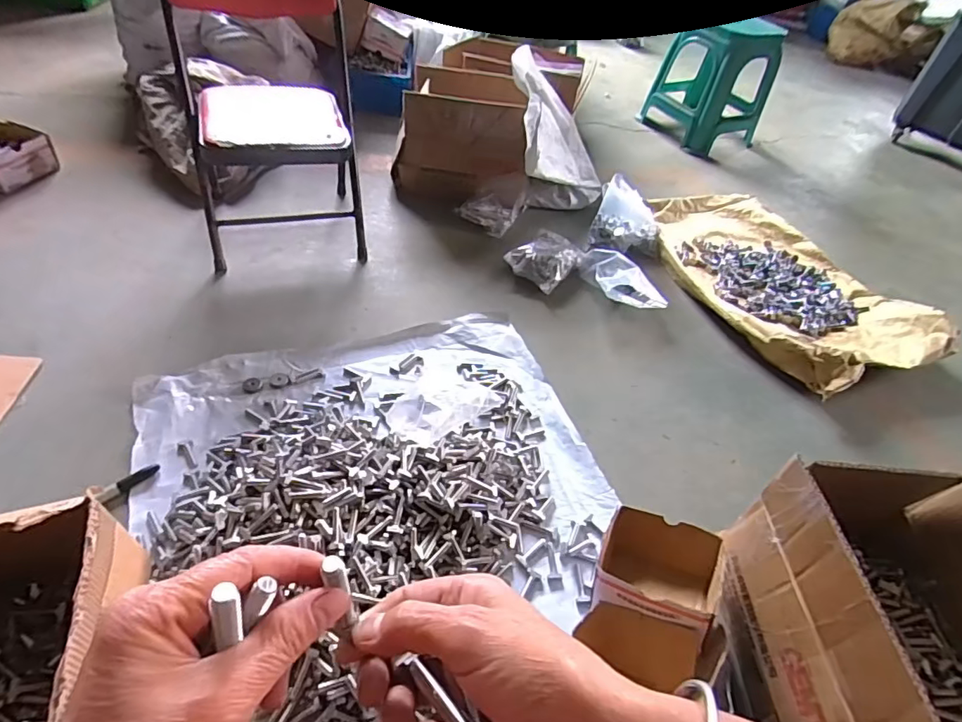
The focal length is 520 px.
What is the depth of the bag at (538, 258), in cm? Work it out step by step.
Endpoints: (562, 236), (524, 279)
Actual size ≈ 13.6 cm
Size in the image = √((562 − 524)² + (279 − 236)²) = 57 px
Distance from the camera = focal length × actual size / size in the image = 520 × 13.6 / 57 = 124.1 cm
